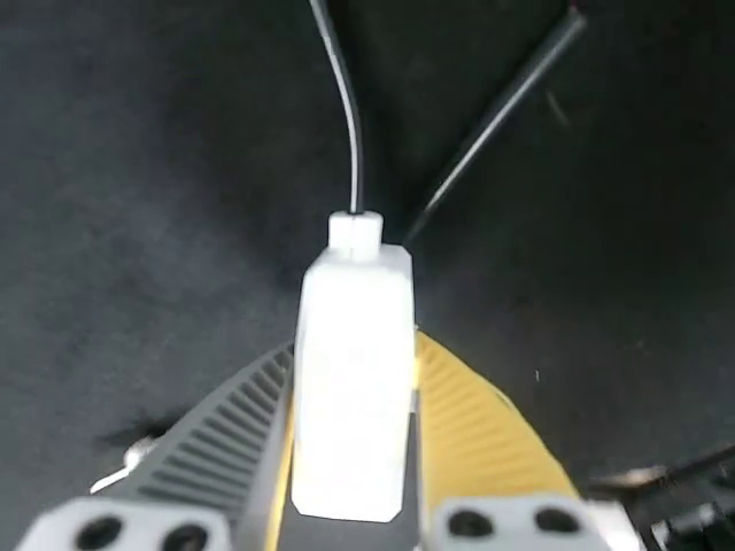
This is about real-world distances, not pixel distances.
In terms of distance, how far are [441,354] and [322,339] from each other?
0.096 feet

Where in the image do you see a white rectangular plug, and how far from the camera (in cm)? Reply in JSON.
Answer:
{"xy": [353, 392], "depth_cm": 10.3}

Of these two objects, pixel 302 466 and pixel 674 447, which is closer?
pixel 302 466

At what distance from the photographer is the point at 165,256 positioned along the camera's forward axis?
11.4 centimetres

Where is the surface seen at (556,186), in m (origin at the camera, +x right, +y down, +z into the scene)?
(0.044, -0.018, 0.115)

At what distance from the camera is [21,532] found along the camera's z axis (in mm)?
187

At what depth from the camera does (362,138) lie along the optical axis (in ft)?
0.332

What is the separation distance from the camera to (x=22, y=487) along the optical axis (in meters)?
0.167

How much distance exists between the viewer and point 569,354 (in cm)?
15.5

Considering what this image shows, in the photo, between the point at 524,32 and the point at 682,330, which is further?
the point at 682,330

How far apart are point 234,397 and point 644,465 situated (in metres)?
0.184

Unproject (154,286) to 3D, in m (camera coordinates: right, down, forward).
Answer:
(-0.046, 0.004, 0.119)

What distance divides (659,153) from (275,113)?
0.267 feet

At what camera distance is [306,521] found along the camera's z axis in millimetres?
207

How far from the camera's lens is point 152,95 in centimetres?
9.1

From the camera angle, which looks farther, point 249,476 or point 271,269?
point 271,269

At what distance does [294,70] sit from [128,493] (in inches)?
2.88

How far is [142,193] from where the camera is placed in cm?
10.3
